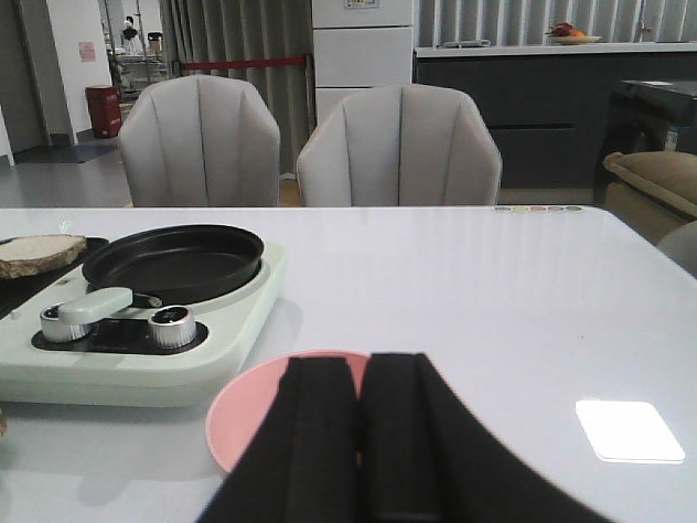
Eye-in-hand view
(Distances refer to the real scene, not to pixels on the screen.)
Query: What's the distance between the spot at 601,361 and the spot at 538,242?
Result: 291 mm
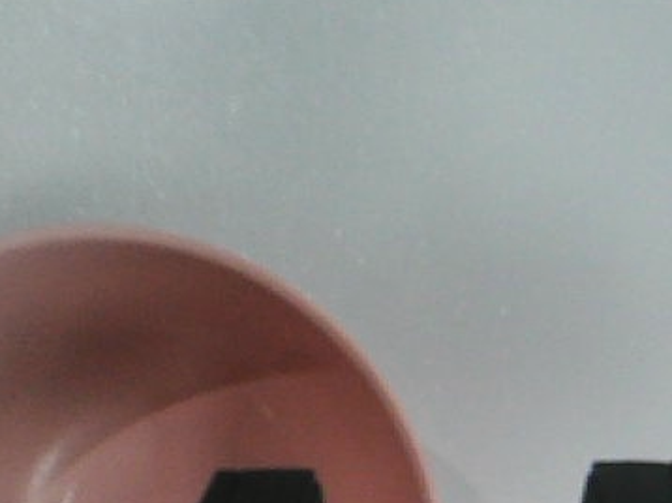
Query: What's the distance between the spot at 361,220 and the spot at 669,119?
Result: 83 mm
